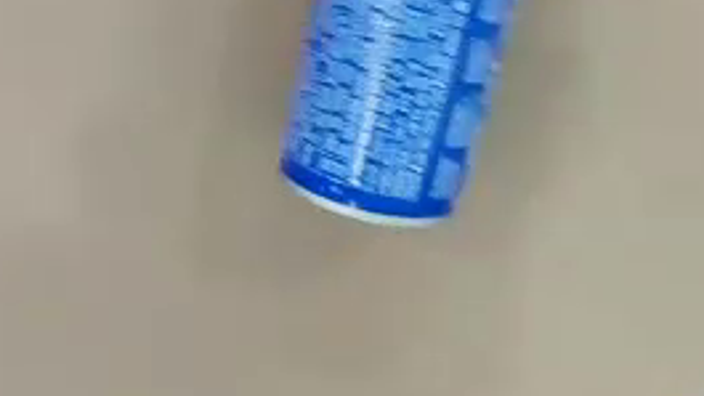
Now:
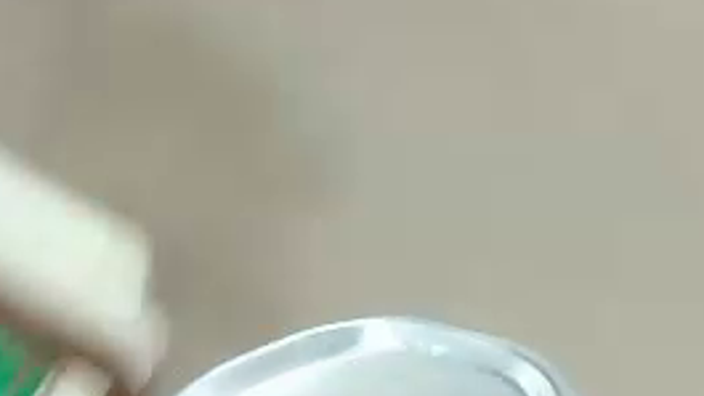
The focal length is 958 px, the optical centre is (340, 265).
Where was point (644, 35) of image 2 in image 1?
hidden
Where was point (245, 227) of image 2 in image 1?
out of view
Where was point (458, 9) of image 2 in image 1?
out of view
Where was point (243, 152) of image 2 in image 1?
out of view
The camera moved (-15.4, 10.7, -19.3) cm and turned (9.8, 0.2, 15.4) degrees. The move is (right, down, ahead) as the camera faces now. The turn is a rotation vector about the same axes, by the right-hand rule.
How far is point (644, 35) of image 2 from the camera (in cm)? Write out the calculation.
Match in image 1: hidden, so can't triangulate
Depth by eye ≈ 48.8 cm
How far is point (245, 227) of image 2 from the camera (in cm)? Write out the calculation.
Match in image 1: out of view, so can't triangulate
Depth by eye ≈ 46.6 cm
